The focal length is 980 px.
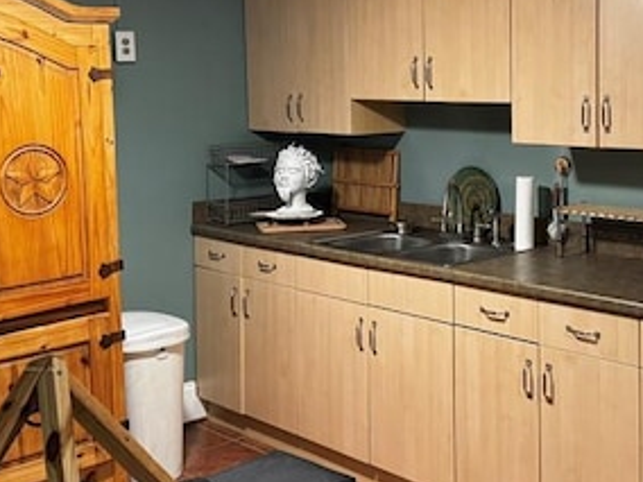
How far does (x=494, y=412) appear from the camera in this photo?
11.3 ft

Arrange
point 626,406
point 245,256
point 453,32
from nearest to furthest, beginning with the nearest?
point 626,406
point 453,32
point 245,256

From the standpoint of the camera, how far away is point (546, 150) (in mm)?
3945

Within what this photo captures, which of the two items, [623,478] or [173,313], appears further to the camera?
[173,313]

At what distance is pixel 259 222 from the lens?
187 inches

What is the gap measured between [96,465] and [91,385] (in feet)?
0.93

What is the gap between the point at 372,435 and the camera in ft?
13.0

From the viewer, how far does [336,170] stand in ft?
16.3

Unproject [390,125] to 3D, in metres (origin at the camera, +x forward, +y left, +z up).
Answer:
(4.55, -0.32, 0.54)

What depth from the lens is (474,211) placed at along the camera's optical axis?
4188 millimetres

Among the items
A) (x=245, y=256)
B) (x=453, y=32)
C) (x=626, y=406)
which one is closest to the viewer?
(x=626, y=406)

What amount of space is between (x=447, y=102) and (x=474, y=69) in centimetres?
42

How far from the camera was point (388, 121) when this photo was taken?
453 centimetres

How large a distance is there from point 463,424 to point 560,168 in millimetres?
1067

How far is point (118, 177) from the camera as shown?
15.2 feet

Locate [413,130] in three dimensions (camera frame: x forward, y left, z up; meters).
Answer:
(4.57, -0.43, 0.52)

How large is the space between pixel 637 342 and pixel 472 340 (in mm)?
687

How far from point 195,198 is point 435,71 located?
1492 millimetres

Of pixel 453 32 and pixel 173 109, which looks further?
pixel 173 109

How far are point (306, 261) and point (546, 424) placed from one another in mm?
1324

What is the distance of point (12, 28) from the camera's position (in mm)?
3382

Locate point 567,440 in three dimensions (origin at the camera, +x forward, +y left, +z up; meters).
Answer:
(3.20, -0.80, -0.65)

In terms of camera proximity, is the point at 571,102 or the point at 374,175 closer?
the point at 571,102
